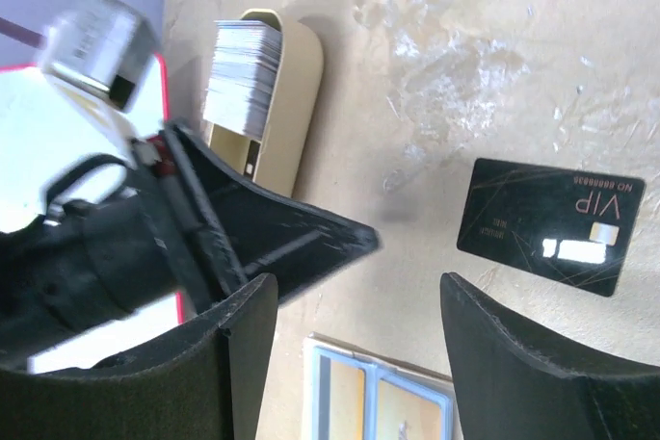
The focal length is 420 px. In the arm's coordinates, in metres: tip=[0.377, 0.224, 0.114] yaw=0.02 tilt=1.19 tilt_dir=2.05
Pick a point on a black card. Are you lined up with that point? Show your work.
Black card: at (548, 217)
Spot straight below the gripper: (509, 278)
Error right in the picture ≈ 0.023 m
Error up in the picture ≈ 0.030 m
Picture right, in the arm's axes = (cos(yaw), sin(yaw)) = (cos(0.02), sin(0.02)) = (1.000, 0.020)
Picture up, in the arm's axes = (-sin(yaw), cos(yaw)) = (-0.020, 1.000)
Move = error right × picture right + error up × picture up = 0.023 × (1.000, 0.020) + 0.030 × (-0.020, 1.000) = (0.022, 0.030) m
New position = tip + move = (0.377, 0.224) + (0.022, 0.030) = (0.399, 0.254) m
Distance to move = √(0.022² + 0.030²) = 0.037 m
Lined up (within 0.02 m)? 0.037 ≥ 0.02, so no
